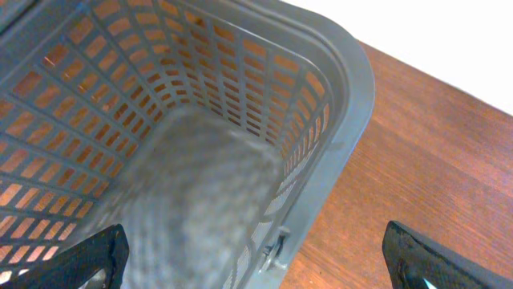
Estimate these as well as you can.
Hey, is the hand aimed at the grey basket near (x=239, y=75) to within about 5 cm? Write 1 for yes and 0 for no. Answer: 1
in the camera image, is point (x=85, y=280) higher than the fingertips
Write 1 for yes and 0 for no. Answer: 0
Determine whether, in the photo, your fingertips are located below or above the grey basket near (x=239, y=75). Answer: below
